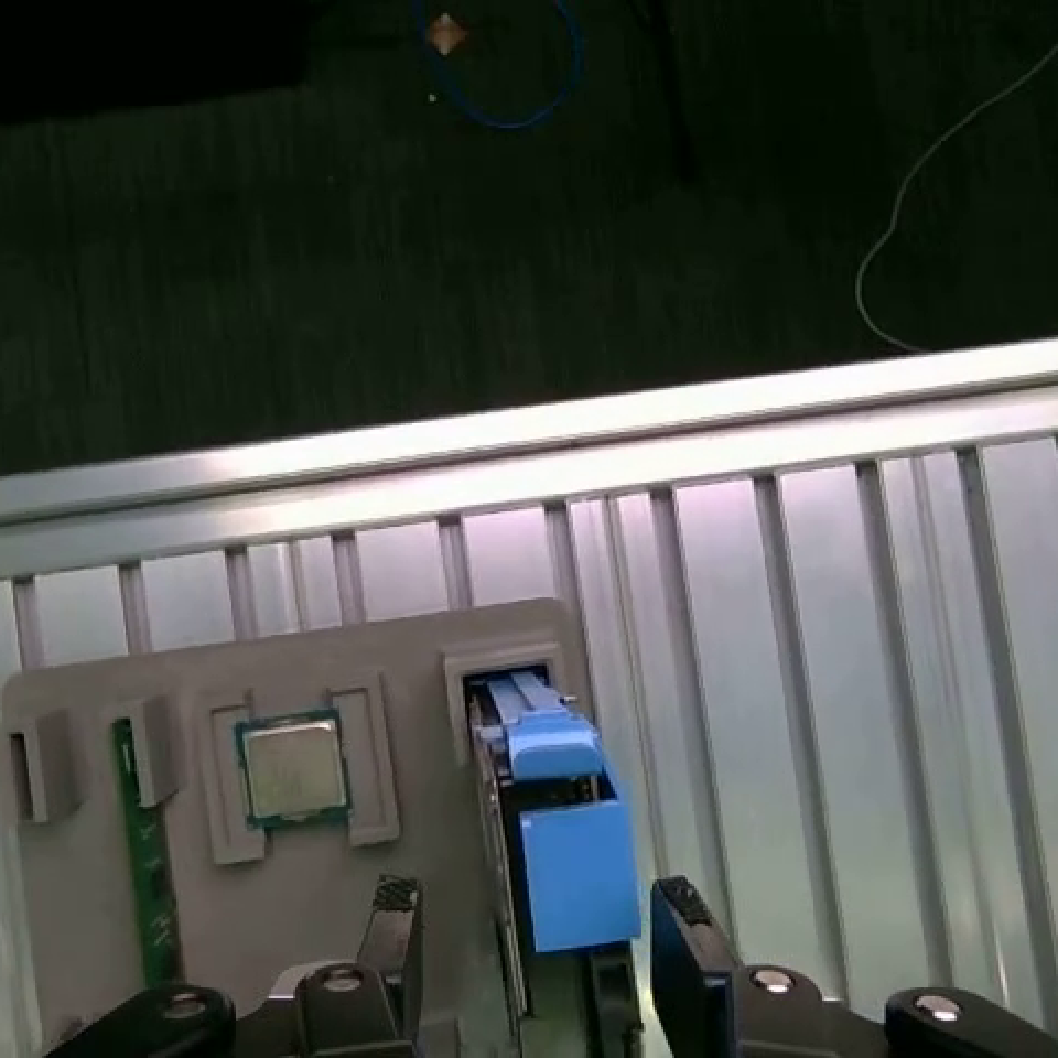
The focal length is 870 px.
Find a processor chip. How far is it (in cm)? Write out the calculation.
Location: (294, 770)
Opposite edges: (286, 717), (301, 820)
Size in the image = sqrt((301 - 286)^2 + (820 - 717)^2) = 104 px
Real size ≈ 3.5 cm
Distance from the camera = focal length * real size / size in the image = 870 * 3.5 / 104 = 29.3 cm
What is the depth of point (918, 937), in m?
0.319
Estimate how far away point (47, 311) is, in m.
1.132
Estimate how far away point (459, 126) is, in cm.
115.7
